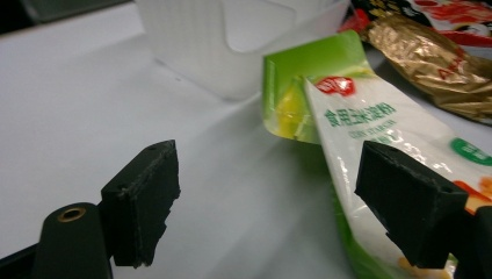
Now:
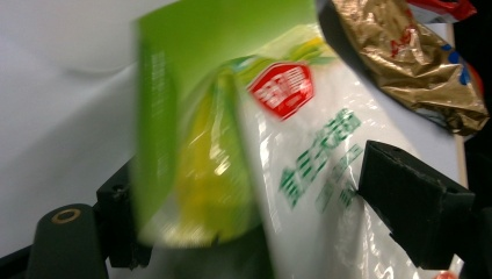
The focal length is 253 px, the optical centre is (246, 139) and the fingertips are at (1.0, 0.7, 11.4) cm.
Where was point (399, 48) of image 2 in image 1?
[447, 74]
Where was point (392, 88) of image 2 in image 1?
[450, 105]
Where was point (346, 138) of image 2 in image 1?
[383, 117]
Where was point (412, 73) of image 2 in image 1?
[465, 90]
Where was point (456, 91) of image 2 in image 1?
out of view
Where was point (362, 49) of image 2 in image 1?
[411, 78]
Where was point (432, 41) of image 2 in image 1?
[488, 67]
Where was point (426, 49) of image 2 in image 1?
[481, 73]
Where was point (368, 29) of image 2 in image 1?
[414, 63]
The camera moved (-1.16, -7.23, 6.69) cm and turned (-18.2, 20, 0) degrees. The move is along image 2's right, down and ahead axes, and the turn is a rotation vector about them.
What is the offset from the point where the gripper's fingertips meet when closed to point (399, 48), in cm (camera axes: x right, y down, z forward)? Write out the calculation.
Same point in image 1: (447, 74)
Lens distortion: small
Without the rotation = (447, 74) rotated by (18.2, -20, 0) degrees = (346, 0)
Disparity in x = 346 - 399 = -53 px
Pixels from centre = 346 - 246 = 100 px
Depth = (focal length × move right - pixels from centre × move ahead) / disparity = (253 × (-1.16) - 100 × 6.69) / (-53) = (-293.48 - 669) / (-53) = -962.48 / (-53) = 18.2 cm
Right of the camera ≈ 11.2 cm
Down from the camera ≈ -6.6 cm
Offset = (right, down, depth) - fingertips = (11.2, -6.6, 18.2) - (1.0, 0.7, 11.4) = (10.2, -7.3, 6.8) cm
Between the fingers? no
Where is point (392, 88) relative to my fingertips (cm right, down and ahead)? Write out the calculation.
Same point in image 1: (450, 105)
Lens distortion: small
Without the rotation = (450, 105) rotated by (18.2, -20, 0) degrees = (343, 31)
Disparity in y = 31 - 88 = -57 px
Pixels from centre = 31 - 139 = -108 px
Depth = (focal length × move down - pixels from centre × move ahead) / disparity = (253 × (-7.23) - (-108) × 6.69) / (-57) = (-1829.19 - (-722.52)) / (-57) = -1106.67 / (-57) = 19.4 cm
Right of the camera = (x - centre x) × depth / focal length = (392 - 246) × 19.4 / 253 = 11.2 cm
Down from the camera = (y - centre y) × depth / focal length = (88 - 139) × 19.4 / 253 = -3.9 cm
Offset = (right, down, depth) - fingertips = (11.2, -3.9, 19.4) - (1.0, 0.7, 11.4) = (10.2, -4.6, 8.0) cm
Between the fingers? no
